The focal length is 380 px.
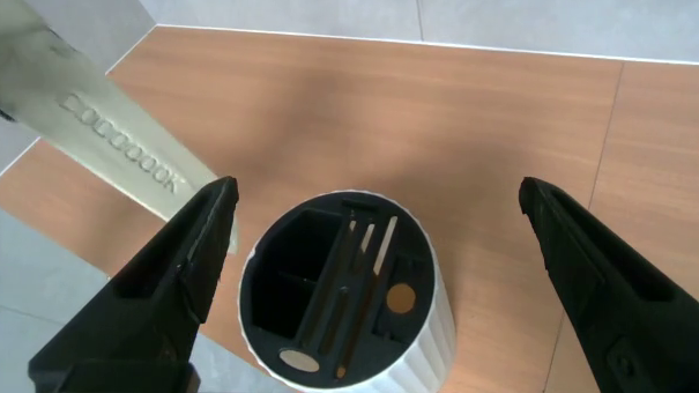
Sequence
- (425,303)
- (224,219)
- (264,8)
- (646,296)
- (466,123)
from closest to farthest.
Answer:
(646,296), (224,219), (425,303), (466,123), (264,8)

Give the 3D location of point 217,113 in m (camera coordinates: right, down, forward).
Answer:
(-0.270, -0.170, 0.773)

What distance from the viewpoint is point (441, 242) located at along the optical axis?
46.9 centimetres

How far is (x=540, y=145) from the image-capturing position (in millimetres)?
507

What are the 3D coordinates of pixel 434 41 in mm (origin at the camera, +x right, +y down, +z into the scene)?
(151, -276, 664)

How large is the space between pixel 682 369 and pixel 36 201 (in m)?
1.05

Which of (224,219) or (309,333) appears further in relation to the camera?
(309,333)

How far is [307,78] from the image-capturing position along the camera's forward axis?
0.75 meters

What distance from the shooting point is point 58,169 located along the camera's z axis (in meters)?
0.85

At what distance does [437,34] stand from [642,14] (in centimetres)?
28.8

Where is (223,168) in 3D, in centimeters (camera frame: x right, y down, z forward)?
(-22.1, -5.0, 66.1)

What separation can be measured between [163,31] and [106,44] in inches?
5.72

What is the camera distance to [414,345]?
232mm

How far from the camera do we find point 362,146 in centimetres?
60.2

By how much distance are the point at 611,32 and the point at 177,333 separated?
0.65 meters

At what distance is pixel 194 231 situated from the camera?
0.09m

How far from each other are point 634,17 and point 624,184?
0.752 feet

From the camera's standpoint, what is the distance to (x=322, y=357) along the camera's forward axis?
240mm

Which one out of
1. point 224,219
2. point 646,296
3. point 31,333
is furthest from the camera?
point 31,333

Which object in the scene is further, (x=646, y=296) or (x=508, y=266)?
(x=508, y=266)

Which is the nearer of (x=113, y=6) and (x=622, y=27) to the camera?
(x=622, y=27)

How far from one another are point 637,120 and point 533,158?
0.14m

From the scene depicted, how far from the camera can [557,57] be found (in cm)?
58.3
